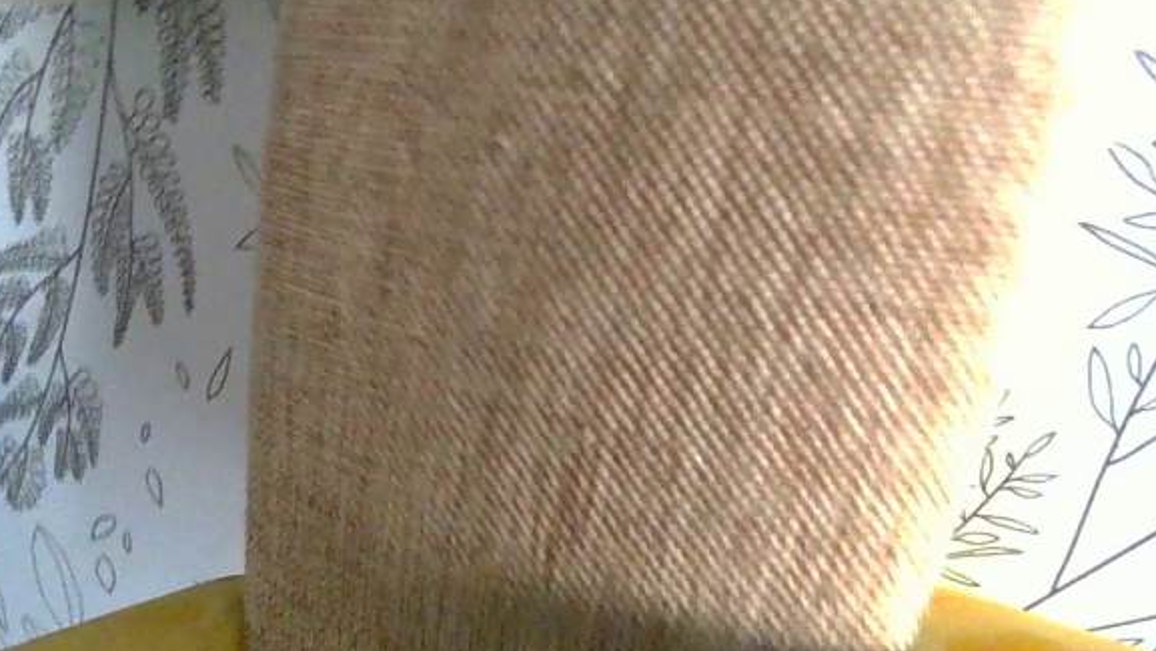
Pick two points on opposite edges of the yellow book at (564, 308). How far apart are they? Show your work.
Real size: about 5.7 cm
Edges: (261, 308), (996, 308)
Size in pixels = 996 - 261 = 735 px
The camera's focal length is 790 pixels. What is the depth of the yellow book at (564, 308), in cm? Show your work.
Depth = focal length * real size / size in pixels = 790 * 5.7 / 735 = 6.1 cm
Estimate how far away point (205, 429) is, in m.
0.113
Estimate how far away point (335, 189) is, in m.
0.062
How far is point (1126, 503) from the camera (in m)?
0.084
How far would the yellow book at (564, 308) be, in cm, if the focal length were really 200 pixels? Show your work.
Depth = focal length * real size / size in pixels = 200 * 5.7 / 735 = 1.6 cm
